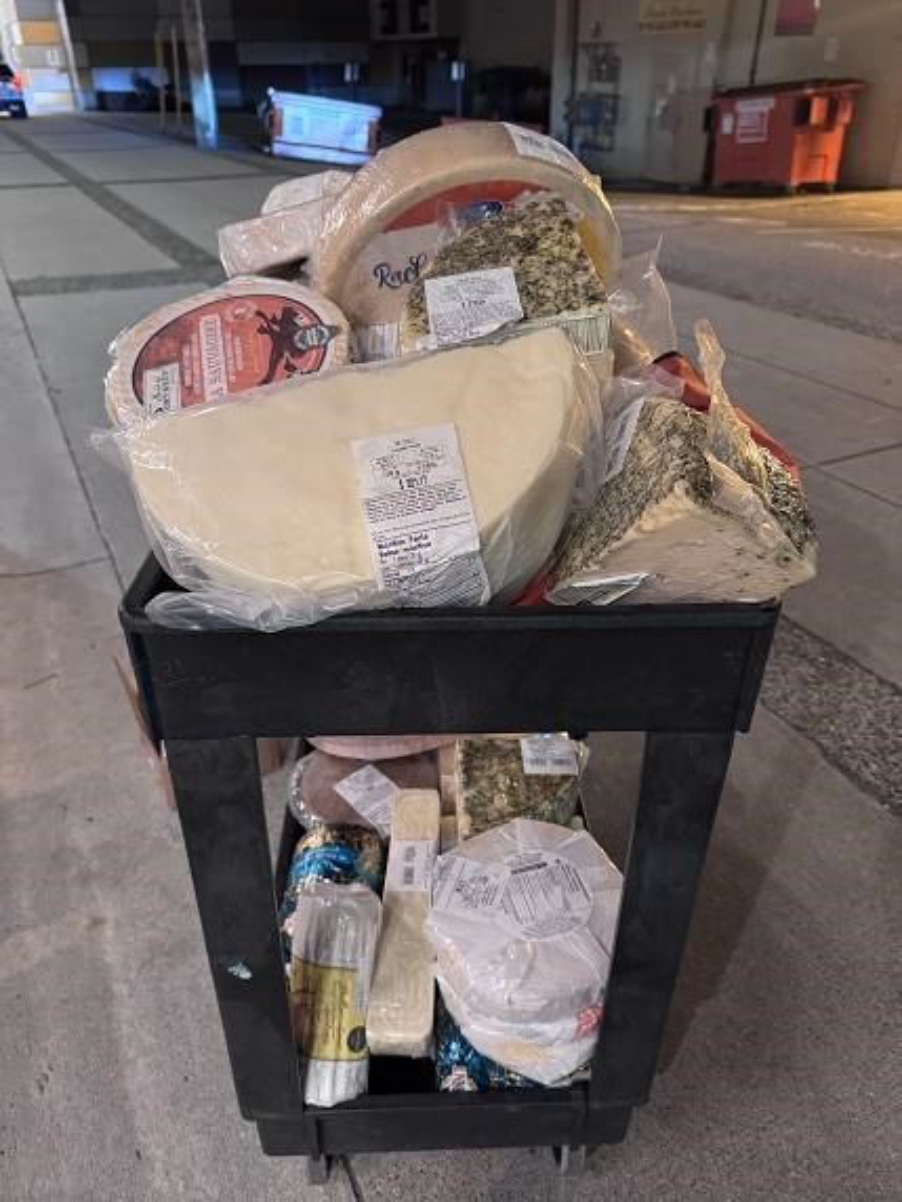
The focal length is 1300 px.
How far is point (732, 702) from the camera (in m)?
0.902
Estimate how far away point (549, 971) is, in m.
1.174
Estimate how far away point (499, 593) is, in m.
0.888
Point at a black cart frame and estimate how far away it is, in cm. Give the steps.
Location: (448, 692)
Edge pixels: (202, 919), (757, 692)
Span in the image = √((757 − 202)² + (919 − 692)²) = 600 px
Real span ≈ 42.0 cm
Distance from the camera = focal length × real span ÷ span in the image = 1300 × 42.0 ÷ 600 = 91.0 cm
